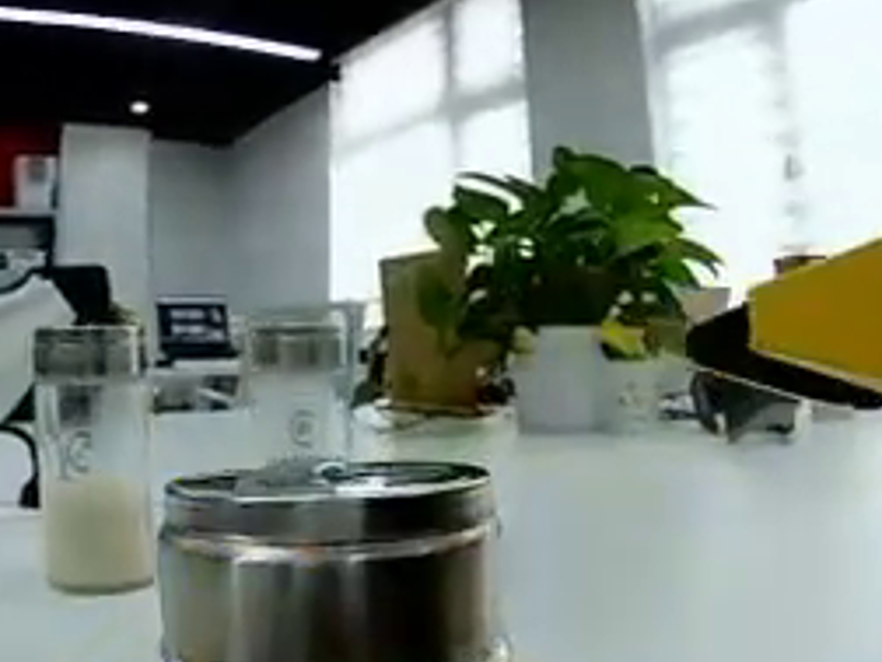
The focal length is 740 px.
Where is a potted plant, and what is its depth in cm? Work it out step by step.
Location: (544, 264)
Endpoints: (453, 198), (638, 332)
Span in the image = sqrt((638 - 453)^2 + (332 - 198)^2) = 228 px
Actual span ≈ 29.3 cm
Distance from the camera = focal length * actual span / span in the image = 740 * 29.3 / 228 = 95.1 cm
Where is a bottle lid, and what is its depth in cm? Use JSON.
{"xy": [309, 572], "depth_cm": 8.1}
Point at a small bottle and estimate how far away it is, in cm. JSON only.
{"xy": [92, 390], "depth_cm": 31.1}
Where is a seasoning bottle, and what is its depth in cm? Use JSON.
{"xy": [334, 660], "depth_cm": 8.1}
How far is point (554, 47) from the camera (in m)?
2.860
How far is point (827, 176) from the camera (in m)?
1.955
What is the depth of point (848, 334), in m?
0.077
